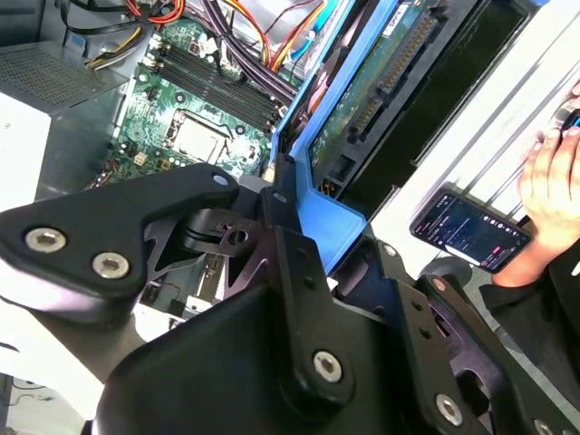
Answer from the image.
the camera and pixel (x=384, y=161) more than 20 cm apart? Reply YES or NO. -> NO
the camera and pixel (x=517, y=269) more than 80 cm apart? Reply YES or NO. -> NO
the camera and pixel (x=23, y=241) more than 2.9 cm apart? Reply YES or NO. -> YES
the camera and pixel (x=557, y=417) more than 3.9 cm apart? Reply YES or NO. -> YES
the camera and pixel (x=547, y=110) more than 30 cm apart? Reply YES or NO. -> YES
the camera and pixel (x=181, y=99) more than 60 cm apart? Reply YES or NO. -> NO
